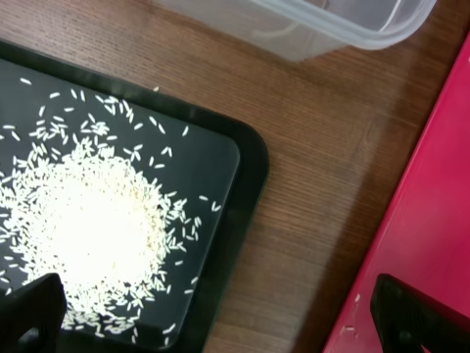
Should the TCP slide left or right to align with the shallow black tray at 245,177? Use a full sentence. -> To line up with the shallow black tray at 245,177, the gripper must shift right.
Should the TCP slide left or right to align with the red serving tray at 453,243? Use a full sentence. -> To line up with the red serving tray at 453,243, the gripper must shift right.
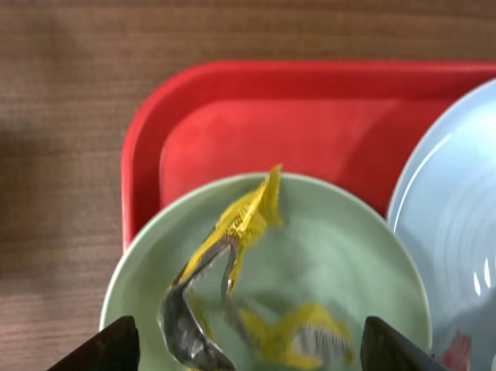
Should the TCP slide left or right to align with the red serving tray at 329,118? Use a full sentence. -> To line up with the red serving tray, the gripper must shift right.
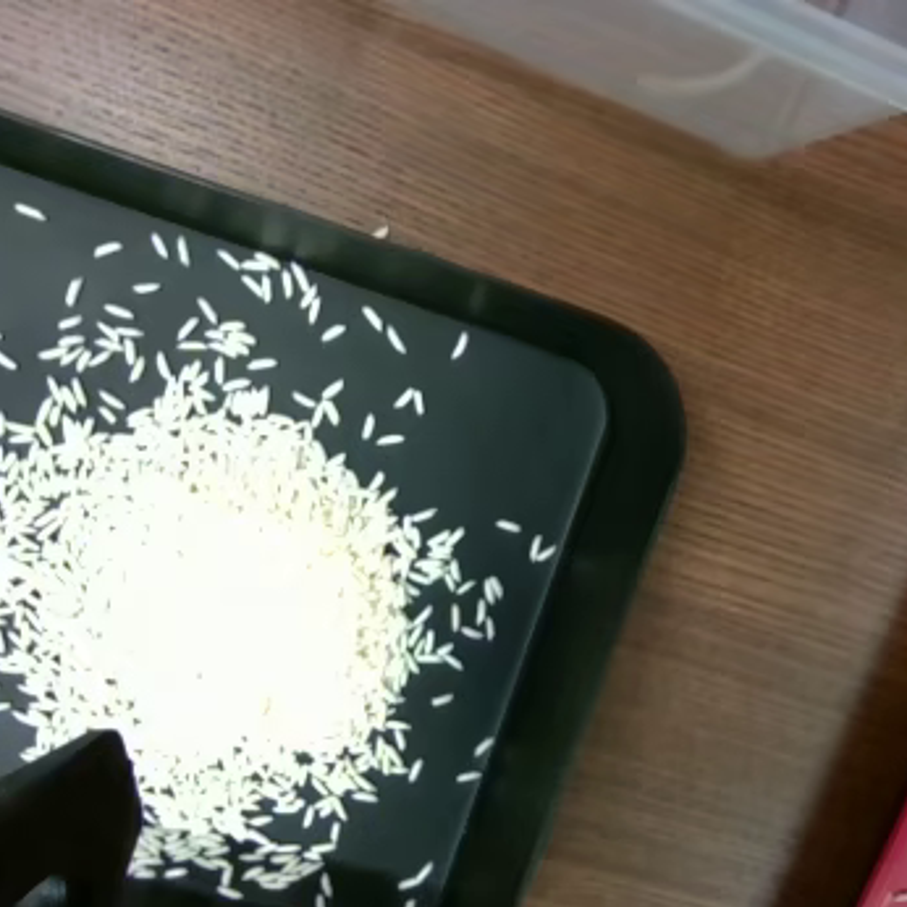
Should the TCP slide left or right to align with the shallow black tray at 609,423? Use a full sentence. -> To line up with the shallow black tray, the gripper must shift right.
